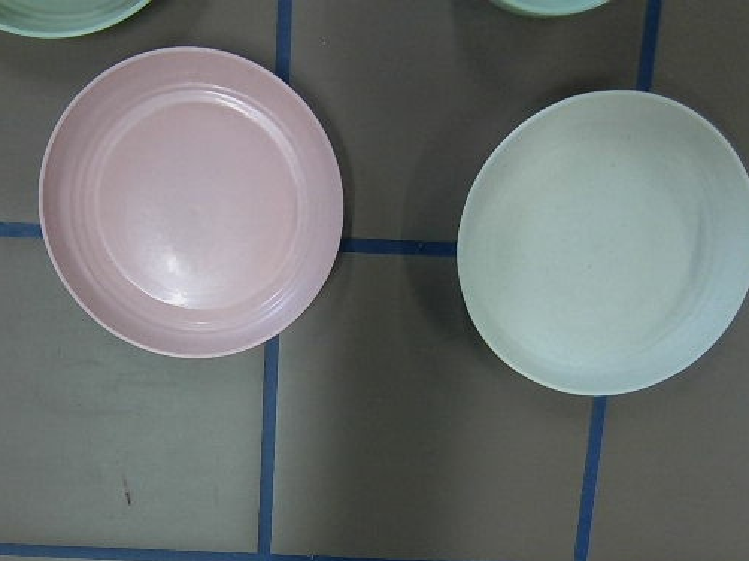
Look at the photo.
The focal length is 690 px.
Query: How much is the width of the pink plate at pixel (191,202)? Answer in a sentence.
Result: The real-world width of the pink plate at pixel (191,202) is close to 20.0 centimeters.
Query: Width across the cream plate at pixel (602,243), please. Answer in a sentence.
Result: To fit around the cream plate at pixel (602,243), the fingers should spread 19.9 centimeters.
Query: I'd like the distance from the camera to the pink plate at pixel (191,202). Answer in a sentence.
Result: Along the camera's viewing axis, the pink plate at pixel (191,202) is 47.5 centimeters out.
